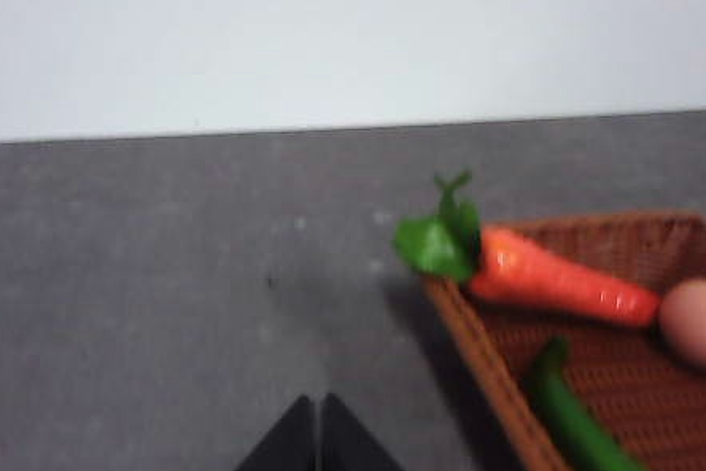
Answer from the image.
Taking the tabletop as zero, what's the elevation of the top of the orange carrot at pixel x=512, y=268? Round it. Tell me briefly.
Its top is 8 centimeters up.
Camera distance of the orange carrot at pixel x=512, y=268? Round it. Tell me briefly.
Somewhere near 39 centimeters.
